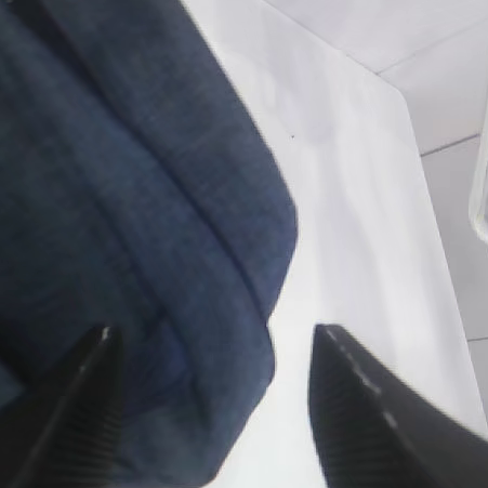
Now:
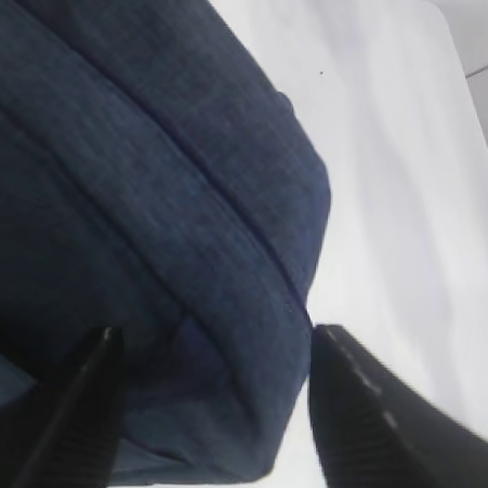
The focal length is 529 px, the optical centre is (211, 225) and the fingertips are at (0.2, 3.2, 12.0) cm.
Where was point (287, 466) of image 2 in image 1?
[229, 476]
